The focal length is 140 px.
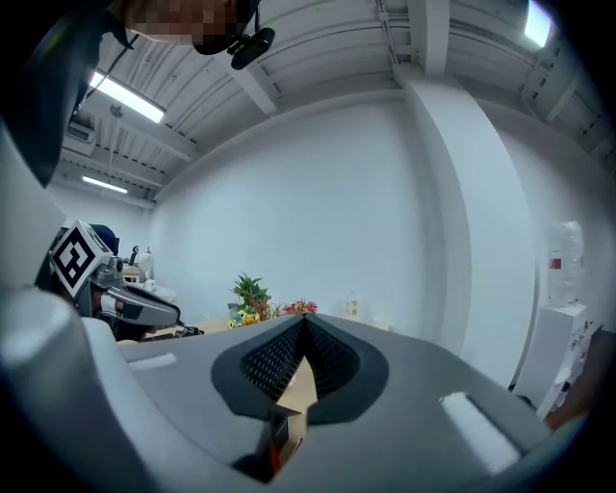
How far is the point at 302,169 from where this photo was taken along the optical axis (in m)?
1.10

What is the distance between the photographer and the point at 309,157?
1.09 meters

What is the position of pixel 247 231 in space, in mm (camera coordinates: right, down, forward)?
(-540, -116, 1248)

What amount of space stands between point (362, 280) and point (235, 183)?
1538 millimetres

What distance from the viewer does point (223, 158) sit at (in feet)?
5.23

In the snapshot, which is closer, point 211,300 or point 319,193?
point 319,193

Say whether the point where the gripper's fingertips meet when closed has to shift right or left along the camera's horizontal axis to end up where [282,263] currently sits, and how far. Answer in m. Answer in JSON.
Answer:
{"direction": "left", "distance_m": 0.182}

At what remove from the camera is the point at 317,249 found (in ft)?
3.19

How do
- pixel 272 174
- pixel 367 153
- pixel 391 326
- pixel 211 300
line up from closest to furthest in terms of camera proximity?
pixel 391 326 → pixel 367 153 → pixel 272 174 → pixel 211 300

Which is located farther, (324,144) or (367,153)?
(324,144)

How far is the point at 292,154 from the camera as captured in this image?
1161 millimetres

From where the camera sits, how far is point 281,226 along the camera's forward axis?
1109mm

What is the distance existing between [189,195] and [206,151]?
75.2 centimetres

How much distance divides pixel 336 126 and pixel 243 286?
55.18 inches

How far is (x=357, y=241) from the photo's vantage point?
2.881 feet

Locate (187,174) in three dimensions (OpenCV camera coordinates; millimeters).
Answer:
(-2225, -1287, 2067)

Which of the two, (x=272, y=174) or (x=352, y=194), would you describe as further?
(x=272, y=174)

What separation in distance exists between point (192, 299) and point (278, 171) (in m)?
1.95

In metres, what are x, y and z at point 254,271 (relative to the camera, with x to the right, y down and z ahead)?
(-0.448, 0.223, 1.167)

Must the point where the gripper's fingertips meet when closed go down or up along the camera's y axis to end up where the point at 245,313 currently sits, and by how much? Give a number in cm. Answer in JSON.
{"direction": "down", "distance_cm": 20.6}

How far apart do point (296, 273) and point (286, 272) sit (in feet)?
0.29

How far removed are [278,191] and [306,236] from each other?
48.0 cm

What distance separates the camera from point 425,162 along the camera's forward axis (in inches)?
29.26

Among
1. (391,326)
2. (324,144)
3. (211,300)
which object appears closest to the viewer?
(391,326)

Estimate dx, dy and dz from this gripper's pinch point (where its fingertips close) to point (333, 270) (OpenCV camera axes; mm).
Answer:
(171, 111, 806)

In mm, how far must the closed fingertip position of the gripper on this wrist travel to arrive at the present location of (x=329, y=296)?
854

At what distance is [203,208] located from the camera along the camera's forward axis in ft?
5.36
